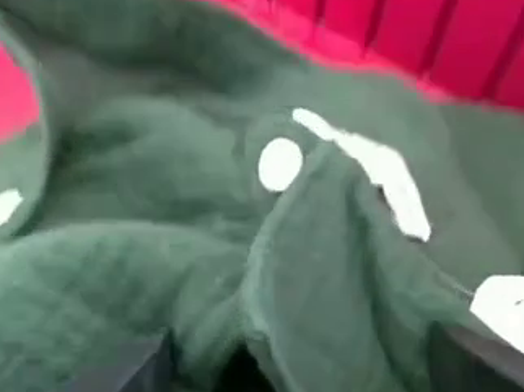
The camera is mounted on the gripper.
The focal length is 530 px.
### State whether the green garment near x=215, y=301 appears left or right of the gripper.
left

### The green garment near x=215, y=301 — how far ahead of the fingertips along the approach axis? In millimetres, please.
7mm

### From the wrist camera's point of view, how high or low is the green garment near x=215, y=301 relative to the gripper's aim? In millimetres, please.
10mm up

